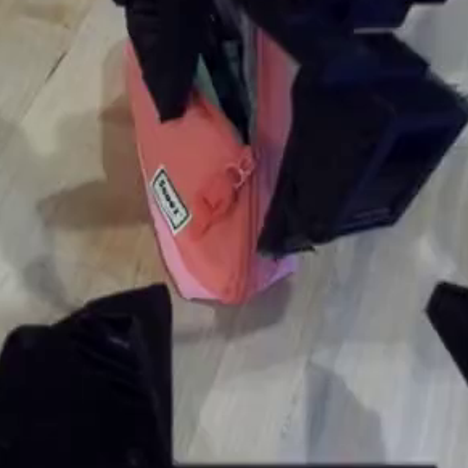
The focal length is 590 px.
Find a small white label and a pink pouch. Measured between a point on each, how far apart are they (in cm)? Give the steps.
Small white label: at (168, 198), depth ~ 33.7 cm
Pink pouch: at (211, 174), depth ~ 30.2 cm
Difference across the image ~ 2.4 cm
Depth difference = 33.7 - 30.2 = 3.5 cm
Straight-line distance = sqrt(difference across the image**2 + depth difference**2) = sqrt(2.4**2 + 3.5**2) = 4.2 cm
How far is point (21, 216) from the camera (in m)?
0.37
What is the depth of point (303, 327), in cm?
35.8
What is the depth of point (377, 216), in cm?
19.2
